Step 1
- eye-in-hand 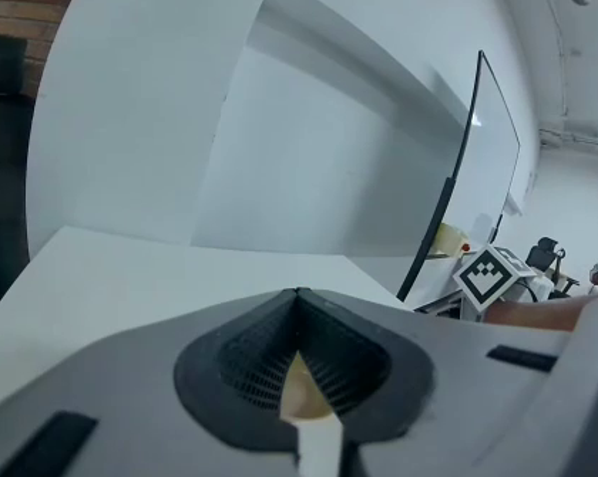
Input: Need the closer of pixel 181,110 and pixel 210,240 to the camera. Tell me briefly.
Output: Pixel 181,110 and pixel 210,240 differ in depth, and the closer of them is pixel 181,110.
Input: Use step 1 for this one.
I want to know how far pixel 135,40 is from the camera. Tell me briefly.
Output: The distance between the lens and pixel 135,40 is 9.1in.
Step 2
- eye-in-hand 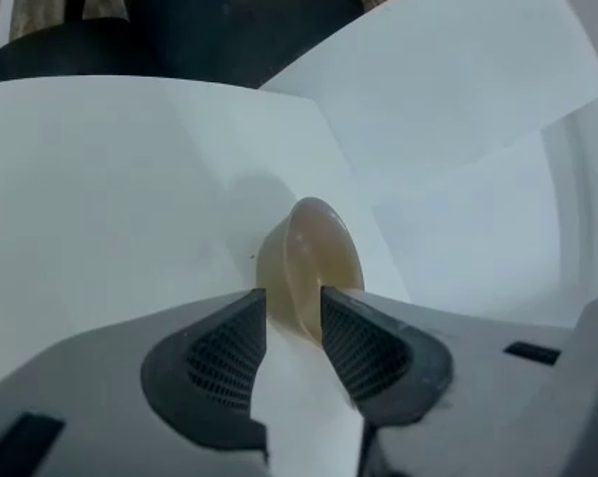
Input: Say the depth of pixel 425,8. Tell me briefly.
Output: From the viewpoint of this photo, pixel 425,8 is 9.6in away.
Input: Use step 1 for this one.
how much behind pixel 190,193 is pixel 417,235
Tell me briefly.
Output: How much farther pixel 417,235 is than pixel 190,193 from the camera: 34.3in.
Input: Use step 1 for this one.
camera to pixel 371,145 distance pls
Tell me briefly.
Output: The range from the camera to pixel 371,145 is 32.1in.
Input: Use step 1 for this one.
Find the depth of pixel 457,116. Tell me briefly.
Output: Looking through the camera, pixel 457,116 is about 31.5in away.
